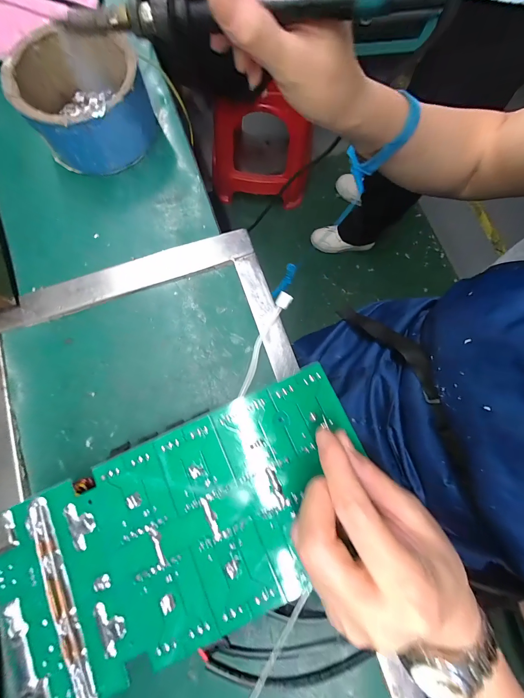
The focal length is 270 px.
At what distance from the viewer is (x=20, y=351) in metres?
0.25

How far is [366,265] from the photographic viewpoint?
1121mm

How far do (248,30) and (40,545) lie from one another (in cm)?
34.5

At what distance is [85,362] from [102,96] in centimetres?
31.2

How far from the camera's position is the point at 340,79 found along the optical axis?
6.84 inches

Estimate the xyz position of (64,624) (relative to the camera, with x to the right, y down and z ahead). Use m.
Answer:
(-0.127, 0.175, 0.180)

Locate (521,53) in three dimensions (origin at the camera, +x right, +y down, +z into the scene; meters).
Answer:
(0.394, -0.456, 0.404)

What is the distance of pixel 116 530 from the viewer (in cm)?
19.0

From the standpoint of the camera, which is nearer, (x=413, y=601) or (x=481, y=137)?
(x=413, y=601)

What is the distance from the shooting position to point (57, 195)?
27.5 centimetres

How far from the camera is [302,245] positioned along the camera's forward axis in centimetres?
110.9

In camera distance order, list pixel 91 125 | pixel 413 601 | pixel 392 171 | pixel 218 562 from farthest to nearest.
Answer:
pixel 392 171
pixel 91 125
pixel 218 562
pixel 413 601

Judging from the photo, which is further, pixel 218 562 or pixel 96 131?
pixel 96 131

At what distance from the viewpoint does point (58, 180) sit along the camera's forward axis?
0.910ft

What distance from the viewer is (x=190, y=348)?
10.40 inches

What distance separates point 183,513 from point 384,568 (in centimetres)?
12.6

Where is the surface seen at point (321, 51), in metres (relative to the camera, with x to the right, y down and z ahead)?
(0.036, -0.187, 0.159)

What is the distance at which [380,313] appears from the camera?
1.351 feet

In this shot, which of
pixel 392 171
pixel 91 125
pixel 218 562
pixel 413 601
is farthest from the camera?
pixel 392 171

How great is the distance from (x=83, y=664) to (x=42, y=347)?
23.8cm

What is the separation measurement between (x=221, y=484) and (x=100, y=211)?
0.29m

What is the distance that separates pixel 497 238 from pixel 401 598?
1507mm
